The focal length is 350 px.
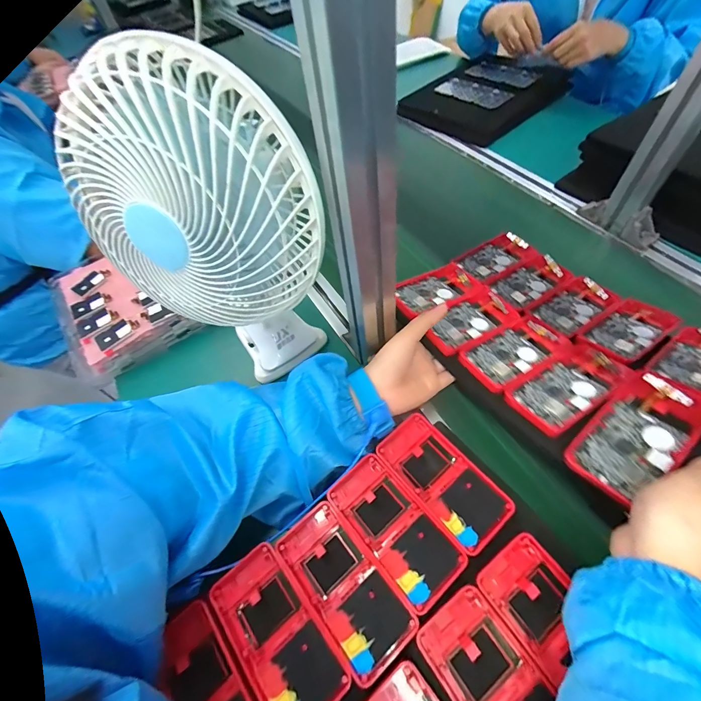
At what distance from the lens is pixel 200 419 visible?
0.338 metres

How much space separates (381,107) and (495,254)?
1.156 ft

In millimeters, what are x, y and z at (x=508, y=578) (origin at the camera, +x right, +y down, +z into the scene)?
(128, 184, 280)

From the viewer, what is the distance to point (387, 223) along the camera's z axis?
0.276 m

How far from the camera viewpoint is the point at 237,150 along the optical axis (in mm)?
207

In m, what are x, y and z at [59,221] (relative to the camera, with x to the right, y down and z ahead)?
(-0.444, -0.198, 0.528)

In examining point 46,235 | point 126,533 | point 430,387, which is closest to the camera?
point 126,533

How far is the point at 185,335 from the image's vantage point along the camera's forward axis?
0.502 meters

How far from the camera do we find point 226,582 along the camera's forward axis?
11.81 inches

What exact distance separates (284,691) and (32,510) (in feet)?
0.718

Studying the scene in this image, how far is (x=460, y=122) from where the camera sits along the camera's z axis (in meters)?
0.795

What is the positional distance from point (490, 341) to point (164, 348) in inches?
17.26

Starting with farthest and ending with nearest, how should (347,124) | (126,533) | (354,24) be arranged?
(126,533)
(347,124)
(354,24)

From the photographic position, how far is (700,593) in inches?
7.76

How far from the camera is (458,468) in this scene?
333 millimetres

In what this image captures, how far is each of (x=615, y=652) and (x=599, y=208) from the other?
0.580 m

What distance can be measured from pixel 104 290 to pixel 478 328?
54.0 cm

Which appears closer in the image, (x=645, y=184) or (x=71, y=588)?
(x=71, y=588)

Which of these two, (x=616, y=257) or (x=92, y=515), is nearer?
(x=92, y=515)

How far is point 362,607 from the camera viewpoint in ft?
0.920

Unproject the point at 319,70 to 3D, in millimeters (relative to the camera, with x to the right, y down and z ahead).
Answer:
(-17, -154, 190)

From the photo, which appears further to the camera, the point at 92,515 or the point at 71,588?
the point at 92,515

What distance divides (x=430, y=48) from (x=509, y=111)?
1.205 feet
